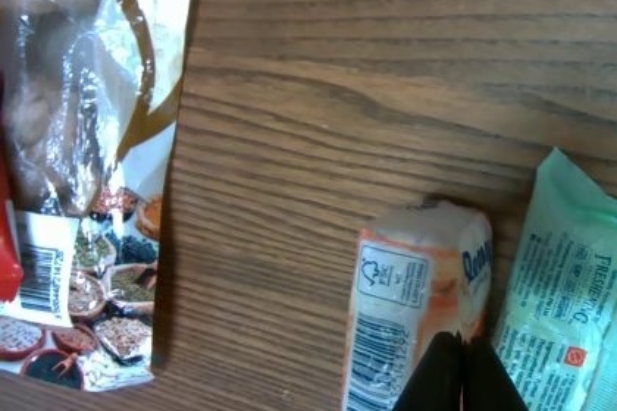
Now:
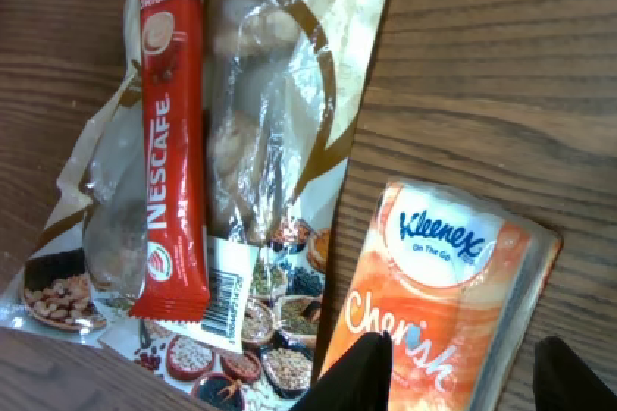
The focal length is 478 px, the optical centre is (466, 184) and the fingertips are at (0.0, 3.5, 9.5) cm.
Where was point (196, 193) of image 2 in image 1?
out of view
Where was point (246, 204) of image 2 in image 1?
[59, 175]
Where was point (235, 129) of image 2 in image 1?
[37, 96]
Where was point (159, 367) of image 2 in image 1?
out of view
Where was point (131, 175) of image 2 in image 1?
out of view
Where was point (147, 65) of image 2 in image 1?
out of view
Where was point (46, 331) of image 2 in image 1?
out of view
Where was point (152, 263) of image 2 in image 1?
out of view
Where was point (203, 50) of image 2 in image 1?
out of view
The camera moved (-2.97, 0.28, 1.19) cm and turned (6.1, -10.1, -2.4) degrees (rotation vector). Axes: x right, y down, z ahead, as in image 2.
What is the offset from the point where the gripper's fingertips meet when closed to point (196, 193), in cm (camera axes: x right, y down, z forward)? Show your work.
In image 1: out of view, so can't triangulate
Depth ≈ 16.4 cm
Right of the camera = (x - centre x) * depth / focal length = (196 - 466) * 16.4 / 478 = -9.3 cm
Down from the camera = (y - centre y) * depth / focal length = (193 - 184) * 16.4 / 478 = 0.3 cm
Offset = (right, down, depth) - fingertips = (-9.3, 0.3, 16.4) - (0.0, 3.5, 9.5) = (-9.3, -3.2, 6.9) cm
Between the fingers? no
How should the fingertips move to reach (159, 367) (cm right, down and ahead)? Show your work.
In image 1: out of view, so can't triangulate
Depth ≈ 18.1 cm
Right of the camera ≈ -11.8 cm
Down from the camera ≈ 7.0 cm
Offset = (right, down, depth) - fingertips = (-11.8, 7.0, 18.1) - (0.0, 3.5, 9.5) = (-11.8, 3.5, 8.6) cm
Between the fingers? no
